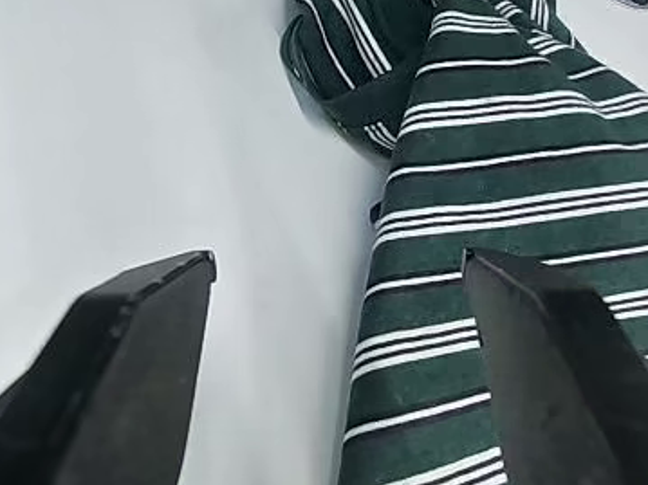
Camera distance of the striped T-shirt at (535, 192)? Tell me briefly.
Somewhere near 20.6 centimeters.

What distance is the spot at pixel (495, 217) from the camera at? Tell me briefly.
19.7 centimeters, roughly.

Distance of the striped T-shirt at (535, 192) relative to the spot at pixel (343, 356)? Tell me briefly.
About 9.5 centimeters.

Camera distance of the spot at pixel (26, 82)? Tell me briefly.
It's 21.6 centimeters away.

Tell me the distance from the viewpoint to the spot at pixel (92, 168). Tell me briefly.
Around 20.1 centimeters.

